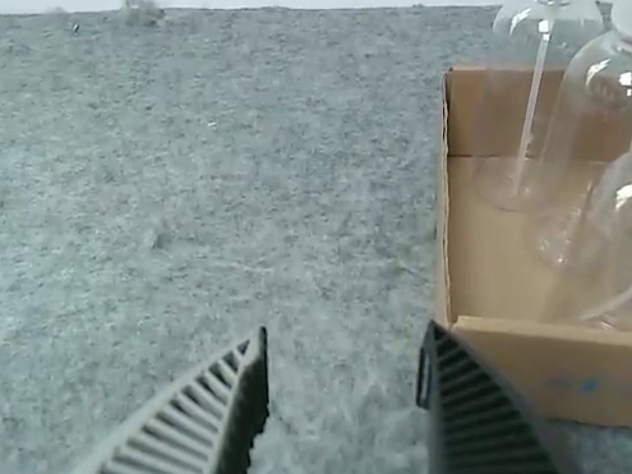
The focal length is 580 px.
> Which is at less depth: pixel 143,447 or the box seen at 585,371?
pixel 143,447
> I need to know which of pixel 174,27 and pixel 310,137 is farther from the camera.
pixel 174,27
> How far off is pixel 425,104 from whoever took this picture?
~15.5 in
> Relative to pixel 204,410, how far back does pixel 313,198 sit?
~9.3 in
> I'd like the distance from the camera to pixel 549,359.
~8.3 in
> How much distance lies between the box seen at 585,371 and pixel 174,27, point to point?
~16.1 in
